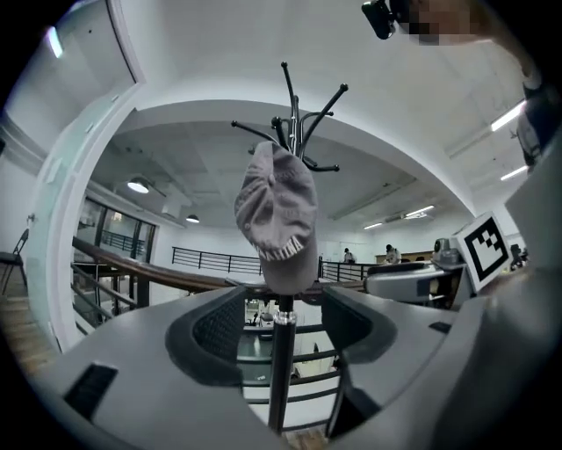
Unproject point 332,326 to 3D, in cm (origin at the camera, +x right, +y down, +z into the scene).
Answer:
(3.3, 6.8, 7.3)

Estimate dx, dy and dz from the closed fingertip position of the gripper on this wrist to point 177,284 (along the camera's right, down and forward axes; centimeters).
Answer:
(-48.7, 22.0, 37.1)

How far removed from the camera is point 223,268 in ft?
18.400

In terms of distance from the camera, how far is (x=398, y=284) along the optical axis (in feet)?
0.358

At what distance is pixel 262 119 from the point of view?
904 mm

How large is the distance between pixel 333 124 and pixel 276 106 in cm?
47.5

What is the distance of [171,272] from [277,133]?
720mm

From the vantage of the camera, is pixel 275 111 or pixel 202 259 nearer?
pixel 275 111

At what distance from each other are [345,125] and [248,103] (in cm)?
77.6

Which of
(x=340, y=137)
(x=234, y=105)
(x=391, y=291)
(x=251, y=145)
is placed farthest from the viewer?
(x=251, y=145)

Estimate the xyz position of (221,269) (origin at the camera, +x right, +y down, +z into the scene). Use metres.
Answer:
(-2.805, 2.058, 5.582)

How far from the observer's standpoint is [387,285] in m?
0.119

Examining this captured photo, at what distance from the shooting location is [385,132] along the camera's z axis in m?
0.969

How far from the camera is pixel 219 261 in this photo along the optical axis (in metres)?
5.642

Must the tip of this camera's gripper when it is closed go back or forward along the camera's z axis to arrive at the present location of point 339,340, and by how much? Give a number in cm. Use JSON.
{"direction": "back", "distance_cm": 4.7}

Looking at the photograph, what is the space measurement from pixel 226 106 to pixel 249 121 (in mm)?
218

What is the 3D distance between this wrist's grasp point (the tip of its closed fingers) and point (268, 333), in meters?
0.612

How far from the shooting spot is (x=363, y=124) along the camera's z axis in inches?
35.81

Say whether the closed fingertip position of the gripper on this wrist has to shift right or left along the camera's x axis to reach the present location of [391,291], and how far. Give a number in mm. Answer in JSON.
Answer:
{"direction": "right", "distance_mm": 112}

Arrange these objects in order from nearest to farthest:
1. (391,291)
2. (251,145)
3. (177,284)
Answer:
(391,291) → (177,284) → (251,145)

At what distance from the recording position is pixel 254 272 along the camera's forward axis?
18.973 ft

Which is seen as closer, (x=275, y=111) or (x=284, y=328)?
(x=284, y=328)

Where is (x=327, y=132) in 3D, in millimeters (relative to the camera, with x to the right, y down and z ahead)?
(378, -793, 975)

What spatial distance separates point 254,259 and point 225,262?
1349mm

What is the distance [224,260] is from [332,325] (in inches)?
253.42

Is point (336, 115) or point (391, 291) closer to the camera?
point (391, 291)

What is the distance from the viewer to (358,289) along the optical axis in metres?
0.611
